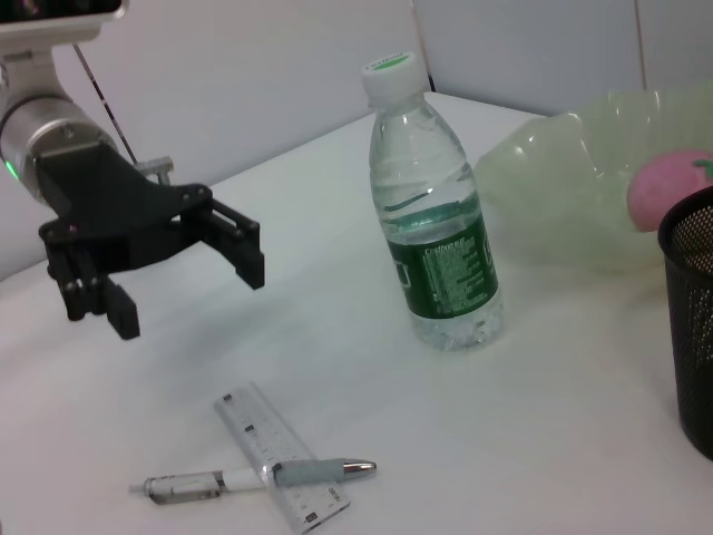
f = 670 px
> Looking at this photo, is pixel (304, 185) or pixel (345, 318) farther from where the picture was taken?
Pixel (304, 185).
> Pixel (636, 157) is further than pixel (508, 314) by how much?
9.9 cm.
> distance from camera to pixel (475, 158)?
67.7 cm.
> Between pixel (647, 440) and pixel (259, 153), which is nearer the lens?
Pixel (647, 440).
